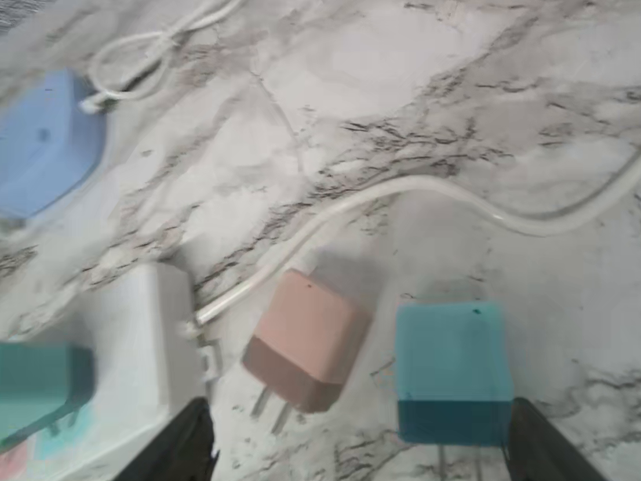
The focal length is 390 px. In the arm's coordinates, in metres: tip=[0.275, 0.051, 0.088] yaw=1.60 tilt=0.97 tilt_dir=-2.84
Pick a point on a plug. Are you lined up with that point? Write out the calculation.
Plug: pixel (307, 338)
Spot straight below the gripper: (422, 419)
Offset right in the image ≈ -0.049 m
Offset up in the image ≈ 0.028 m
Image right, in the arm's axes = (cos(yaw), sin(yaw)) = (cos(1.60), sin(1.60)) = (-0.029, 1.000)
Image up, in the arm's axes = (-sin(yaw), cos(yaw)) = (-1.000, -0.029)
Move = offset right * image right + offset up * image up = -0.049 * (-0.029, 1.000) + 0.028 * (-1.000, -0.029) = (-0.027, -0.050) m
New position = tip + move = (0.275, 0.051) + (-0.027, -0.050) = (0.248, 0.001) m
Distance to move = sqrt((-0.027)^2 + (-0.050)^2) = 0.057 m
Lined up (within 0.02 m)? 0.057 >= 0.02, so no
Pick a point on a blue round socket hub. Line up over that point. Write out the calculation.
Blue round socket hub: pixel (44, 147)
Spot straight below the gripper: (422, 419)
Offset right in the image ≈ -0.282 m
Offset up in the image ≈ 0.167 m
Image right, in the arm's axes = (cos(yaw), sin(yaw)) = (cos(1.60), sin(1.60)) = (-0.029, 1.000)
Image up, in the arm's axes = (-sin(yaw), cos(yaw)) = (-1.000, -0.029)
Move = offset right * image right + offset up * image up = -0.282 * (-0.029, 1.000) + 0.167 * (-1.000, -0.029) = (-0.159, -0.287) m
New position = tip + move = (0.275, 0.051) + (-0.159, -0.287) = (0.116, -0.236) m
Distance to move = sqrt((-0.159)^2 + (-0.287)^2) = 0.328 m
Already lined up (within 0.02 m)? 0.328 >= 0.02, so no
